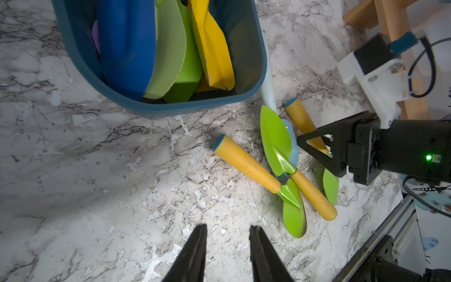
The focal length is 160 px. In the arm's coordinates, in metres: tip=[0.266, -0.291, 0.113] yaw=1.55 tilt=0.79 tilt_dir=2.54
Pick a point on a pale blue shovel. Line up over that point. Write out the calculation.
Pale blue shovel: pixel (268, 93)
Spot straight below the gripper: (185, 204)
Error right in the image: about 0.113 m
Error up in the image: about 0.144 m
Image right, in the arm's axes = (cos(yaw), sin(yaw)) = (cos(1.55), sin(1.55)) = (0.021, 1.000)
Image up, in the arm's axes = (-sin(yaw), cos(yaw)) = (-1.000, 0.021)
Move = error right * image right + error up * image up = 0.113 * (0.021, 1.000) + 0.144 * (-1.000, 0.021) = (-0.142, 0.116) m
New position = tip + move = (0.266, -0.291) + (-0.142, 0.116) = (0.124, -0.175) m
Length of the move = sqrt((-0.142)^2 + 0.116^2) = 0.183 m
Lined up to begin with (within 0.02 m)? 0.183 >= 0.02, so no
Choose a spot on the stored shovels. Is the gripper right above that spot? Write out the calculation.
Stored shovels: pixel (171, 48)
Spot straight below the gripper: (185, 204)
Error right in the image: about -0.033 m
Error up in the image: about 0.134 m
Image right, in the arm's axes = (cos(yaw), sin(yaw)) = (cos(1.55), sin(1.55)) = (0.021, 1.000)
Image up, in the arm's axes = (-sin(yaw), cos(yaw)) = (-1.000, 0.021)
Move = error right * image right + error up * image up = -0.033 * (0.021, 1.000) + 0.134 * (-1.000, 0.021) = (-0.135, -0.030) m
New position = tip + move = (0.266, -0.291) + (-0.135, -0.030) = (0.131, -0.321) m
Length of the move = sqrt((-0.135)^2 + (-0.030)^2) = 0.138 m
Lined up (within 0.02 m)? 0.138 >= 0.02, so no
